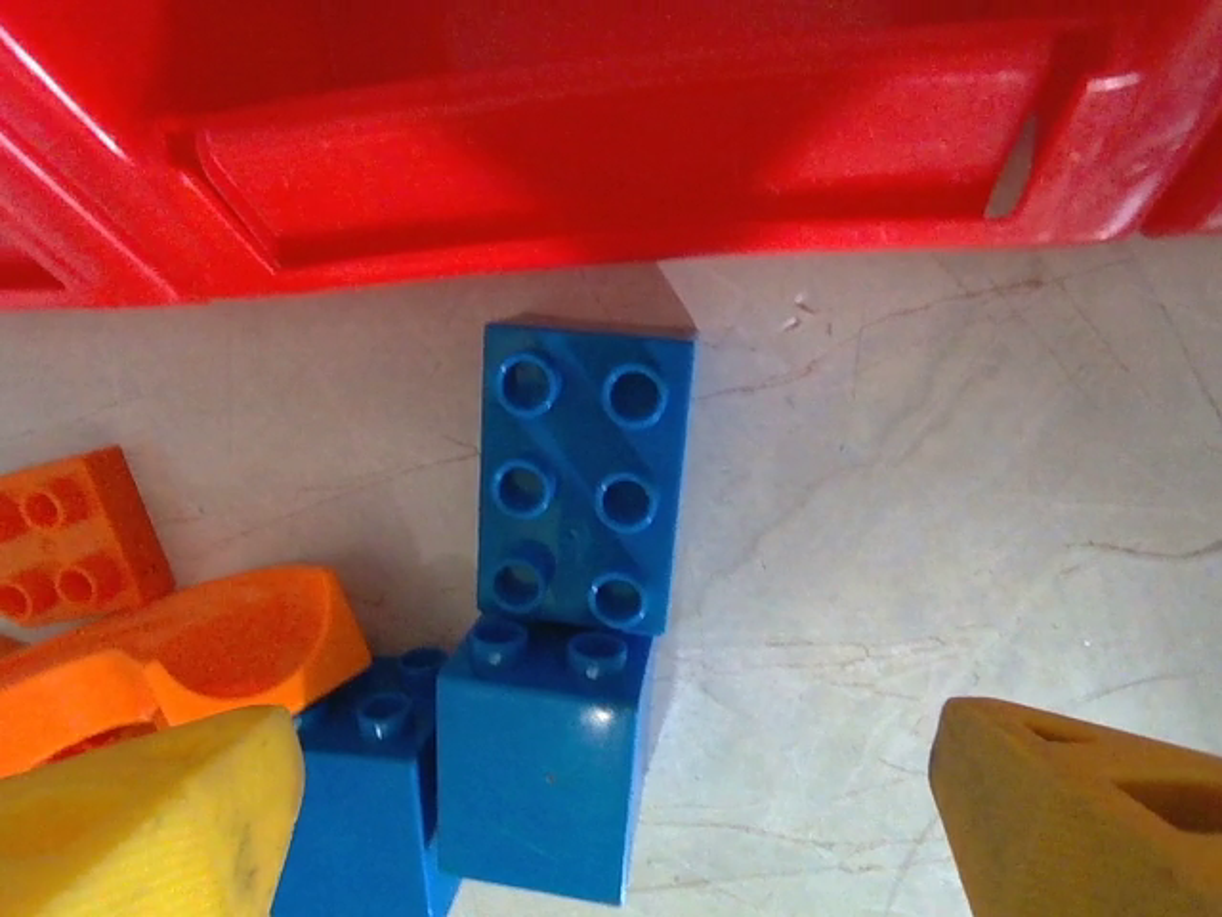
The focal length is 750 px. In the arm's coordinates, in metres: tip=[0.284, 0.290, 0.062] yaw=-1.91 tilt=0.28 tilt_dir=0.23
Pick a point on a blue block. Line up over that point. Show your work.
Blue block: pixel (545, 774)
Spot straight below the gripper: (637, 653)
Gap right in the image ≈ -0.014 m
Gap up in the image ≈ -0.019 m
Image right, in the arm's axes = (cos(yaw), sin(yaw)) = (cos(-1.91), sin(-1.91)) = (-0.333, -0.943)
Image up, in the arm's axes = (-sin(yaw), cos(yaw)) = (0.943, -0.333)
Move = gap right × image right + gap up × image up = -0.014 × (-0.333, -0.943) + (-0.019) × (0.943, -0.333) = (-0.013, 0.020) m
New position = tip + move = (0.284, 0.290) + (-0.013, 0.020) = (0.271, 0.310) m
Distance to move = √((-0.013)² + 0.020²) = 0.024 m
Lined up to begin with (within 0.02 m)? 0.024 ≥ 0.02, so no
